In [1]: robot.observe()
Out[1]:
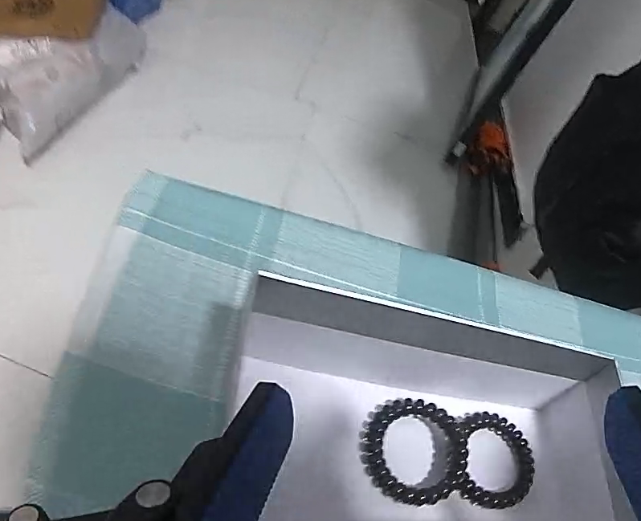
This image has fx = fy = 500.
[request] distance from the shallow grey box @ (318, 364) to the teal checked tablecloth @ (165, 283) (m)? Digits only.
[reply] 0.085
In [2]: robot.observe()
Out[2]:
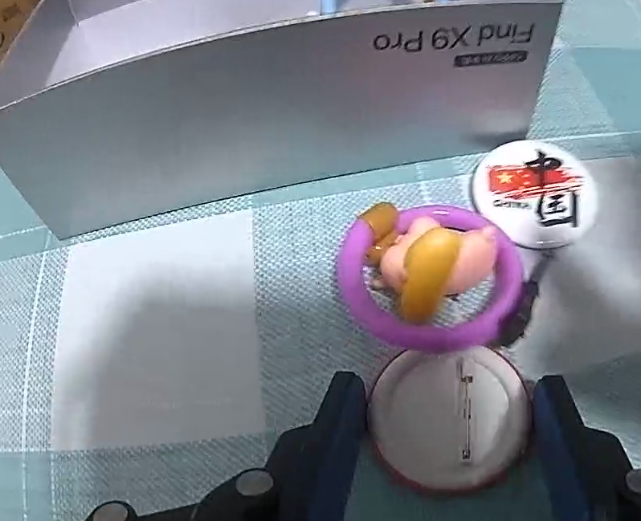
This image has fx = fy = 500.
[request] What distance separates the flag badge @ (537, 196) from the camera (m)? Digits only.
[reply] 0.146
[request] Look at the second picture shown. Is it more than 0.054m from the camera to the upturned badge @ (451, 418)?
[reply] Yes.
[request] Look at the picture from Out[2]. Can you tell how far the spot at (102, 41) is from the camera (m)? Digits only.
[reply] 0.202
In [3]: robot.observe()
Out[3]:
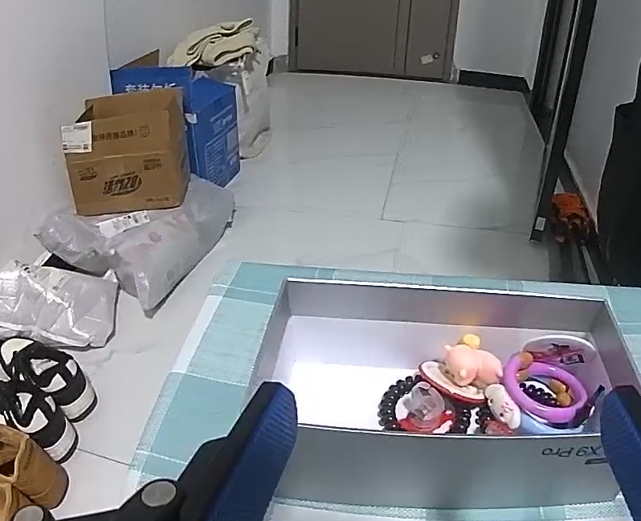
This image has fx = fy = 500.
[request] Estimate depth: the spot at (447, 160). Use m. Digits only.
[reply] 1.558
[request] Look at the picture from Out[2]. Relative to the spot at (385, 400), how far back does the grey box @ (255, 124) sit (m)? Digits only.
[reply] 0.024
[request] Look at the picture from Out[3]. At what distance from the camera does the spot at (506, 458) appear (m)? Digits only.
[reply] 0.183
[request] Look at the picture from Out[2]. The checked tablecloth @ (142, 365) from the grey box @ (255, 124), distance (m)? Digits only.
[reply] 0.079
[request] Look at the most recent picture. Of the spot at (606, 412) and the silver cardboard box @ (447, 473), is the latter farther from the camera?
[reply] Yes.
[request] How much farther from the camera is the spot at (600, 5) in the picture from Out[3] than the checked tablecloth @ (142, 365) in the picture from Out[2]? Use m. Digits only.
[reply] 0.937
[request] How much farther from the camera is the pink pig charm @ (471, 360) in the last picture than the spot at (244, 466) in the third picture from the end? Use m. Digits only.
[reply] 0.166
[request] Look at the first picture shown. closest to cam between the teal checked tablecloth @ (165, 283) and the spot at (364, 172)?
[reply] teal checked tablecloth @ (165, 283)
